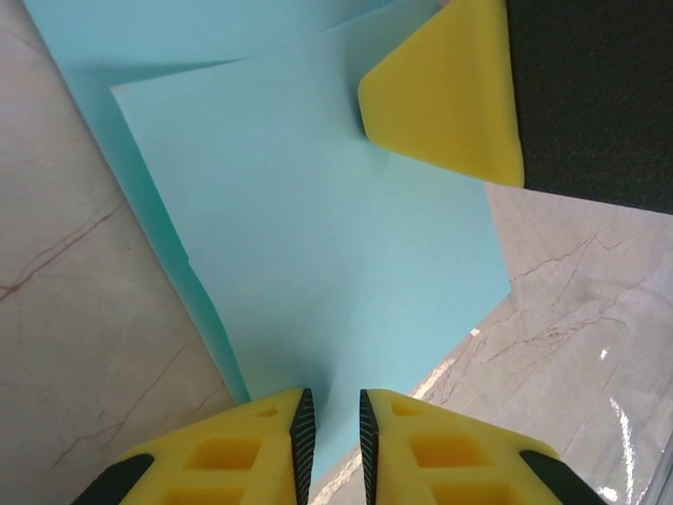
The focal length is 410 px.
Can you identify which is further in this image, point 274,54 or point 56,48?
point 274,54

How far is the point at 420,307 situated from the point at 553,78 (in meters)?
0.067

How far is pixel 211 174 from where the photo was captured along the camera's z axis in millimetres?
79

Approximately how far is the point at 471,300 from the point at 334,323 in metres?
0.052

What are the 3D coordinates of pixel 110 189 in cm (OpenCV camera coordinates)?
(-3.7, -1.1, 7.0)

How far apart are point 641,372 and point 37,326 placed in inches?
10.30

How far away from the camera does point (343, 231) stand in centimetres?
9.8

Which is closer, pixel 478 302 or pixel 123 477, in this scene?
pixel 123 477

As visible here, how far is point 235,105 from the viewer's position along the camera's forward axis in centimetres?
8.1

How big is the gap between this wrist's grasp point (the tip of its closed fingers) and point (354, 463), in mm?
22

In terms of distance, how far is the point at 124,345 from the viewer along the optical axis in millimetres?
72

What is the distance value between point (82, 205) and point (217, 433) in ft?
0.145

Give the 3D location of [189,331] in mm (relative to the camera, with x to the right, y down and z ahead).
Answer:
(-27, 15, 79)

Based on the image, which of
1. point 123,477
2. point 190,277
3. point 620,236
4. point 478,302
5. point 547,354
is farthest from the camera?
point 620,236

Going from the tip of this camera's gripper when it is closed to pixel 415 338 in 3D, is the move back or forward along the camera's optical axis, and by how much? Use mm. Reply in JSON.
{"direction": "forward", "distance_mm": 22}

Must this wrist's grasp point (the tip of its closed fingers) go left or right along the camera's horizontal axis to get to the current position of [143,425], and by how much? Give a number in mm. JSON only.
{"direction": "left", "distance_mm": 35}

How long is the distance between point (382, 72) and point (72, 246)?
0.218 feet

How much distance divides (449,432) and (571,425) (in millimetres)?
138

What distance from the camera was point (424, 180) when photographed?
0.113 meters

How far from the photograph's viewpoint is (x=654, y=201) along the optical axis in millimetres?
66

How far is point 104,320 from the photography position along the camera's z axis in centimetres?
7.0

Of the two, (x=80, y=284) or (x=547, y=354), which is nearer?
(x=80, y=284)

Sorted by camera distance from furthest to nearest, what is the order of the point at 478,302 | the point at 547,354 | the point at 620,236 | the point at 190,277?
the point at 620,236
the point at 547,354
the point at 478,302
the point at 190,277

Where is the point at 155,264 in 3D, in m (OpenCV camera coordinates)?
(-0.032, 0.002, 0.074)

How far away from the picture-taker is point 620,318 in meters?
0.194

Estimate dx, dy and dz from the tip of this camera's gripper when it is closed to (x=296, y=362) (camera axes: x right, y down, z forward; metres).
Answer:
(-0.009, -0.011, 0.000)

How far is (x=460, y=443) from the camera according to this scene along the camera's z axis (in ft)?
0.227
